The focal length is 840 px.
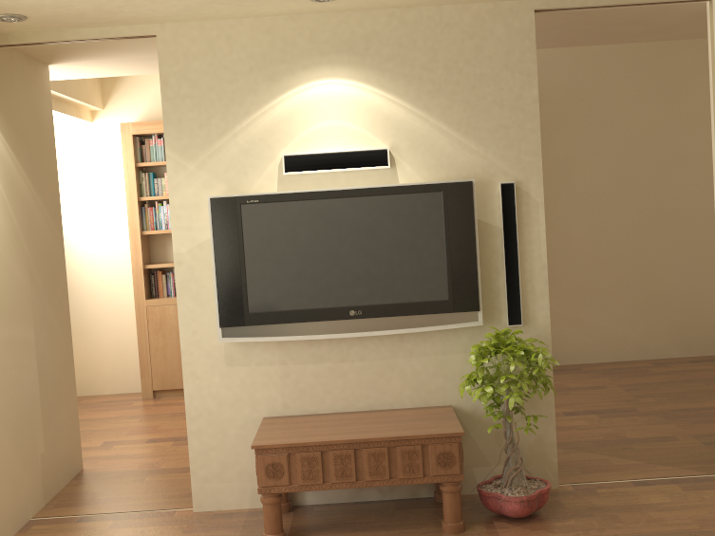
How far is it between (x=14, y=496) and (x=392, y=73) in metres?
2.97

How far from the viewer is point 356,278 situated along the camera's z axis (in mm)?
4348

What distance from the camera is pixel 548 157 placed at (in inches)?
301

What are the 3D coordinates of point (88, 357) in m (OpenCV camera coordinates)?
(-2.47, 0.82, 7.77)

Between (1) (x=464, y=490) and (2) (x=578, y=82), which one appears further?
(2) (x=578, y=82)

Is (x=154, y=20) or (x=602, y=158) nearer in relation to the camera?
(x=154, y=20)

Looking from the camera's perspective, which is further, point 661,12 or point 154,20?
point 661,12

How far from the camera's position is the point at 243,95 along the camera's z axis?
14.4 ft

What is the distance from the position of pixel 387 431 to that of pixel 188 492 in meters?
1.47

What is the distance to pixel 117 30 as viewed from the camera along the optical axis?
4363mm

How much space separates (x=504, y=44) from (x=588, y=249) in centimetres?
373

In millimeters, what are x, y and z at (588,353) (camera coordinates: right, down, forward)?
(2129, 788, 7778)

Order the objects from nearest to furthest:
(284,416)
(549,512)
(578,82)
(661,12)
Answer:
(549,512) < (284,416) < (661,12) < (578,82)

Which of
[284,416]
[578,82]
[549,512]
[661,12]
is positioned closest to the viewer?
[549,512]

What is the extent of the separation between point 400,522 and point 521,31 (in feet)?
8.49

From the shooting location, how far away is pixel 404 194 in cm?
432

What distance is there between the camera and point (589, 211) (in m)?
7.68

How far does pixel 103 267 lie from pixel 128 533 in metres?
3.84

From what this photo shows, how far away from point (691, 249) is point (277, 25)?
16.2 feet

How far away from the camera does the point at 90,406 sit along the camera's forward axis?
733cm

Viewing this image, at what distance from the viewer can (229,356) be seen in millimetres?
4490

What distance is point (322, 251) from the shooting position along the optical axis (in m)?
4.34

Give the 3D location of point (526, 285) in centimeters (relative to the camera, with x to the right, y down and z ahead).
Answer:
(90, 9, 447)
